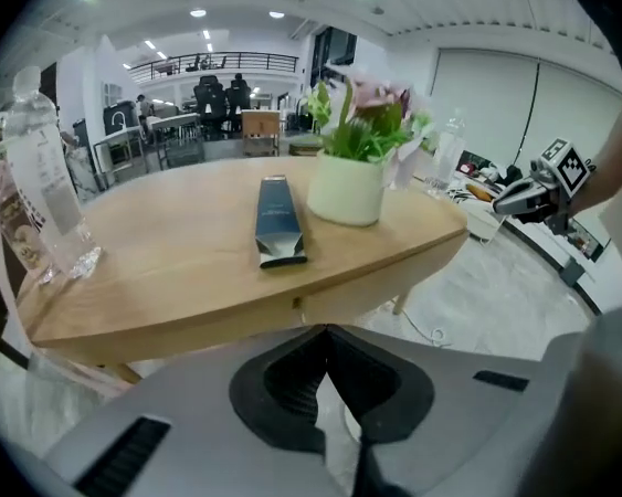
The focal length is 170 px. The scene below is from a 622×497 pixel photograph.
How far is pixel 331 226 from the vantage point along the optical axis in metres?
0.21

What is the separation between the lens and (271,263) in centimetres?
14.3

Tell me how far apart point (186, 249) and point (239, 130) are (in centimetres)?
432.3

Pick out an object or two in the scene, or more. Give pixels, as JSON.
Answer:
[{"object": "small knob", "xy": [297, 299]}]

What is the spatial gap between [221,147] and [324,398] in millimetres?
3444

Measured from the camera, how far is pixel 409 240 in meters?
0.20

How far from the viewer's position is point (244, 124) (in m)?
2.13

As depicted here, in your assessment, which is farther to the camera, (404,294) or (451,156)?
(404,294)

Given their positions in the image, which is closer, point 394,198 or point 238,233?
point 238,233

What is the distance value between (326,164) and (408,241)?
0.467 feet

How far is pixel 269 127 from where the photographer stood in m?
2.30

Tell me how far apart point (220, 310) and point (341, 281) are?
0.10 meters

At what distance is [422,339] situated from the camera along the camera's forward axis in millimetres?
508

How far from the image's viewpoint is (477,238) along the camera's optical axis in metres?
1.11

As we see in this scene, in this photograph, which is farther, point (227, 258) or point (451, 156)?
point (451, 156)

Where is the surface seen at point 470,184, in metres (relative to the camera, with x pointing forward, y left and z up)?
(1.600, -2.130, 0.859)

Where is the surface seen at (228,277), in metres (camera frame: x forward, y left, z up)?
(0.134, 0.070, -0.025)

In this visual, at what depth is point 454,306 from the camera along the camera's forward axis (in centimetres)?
60.5
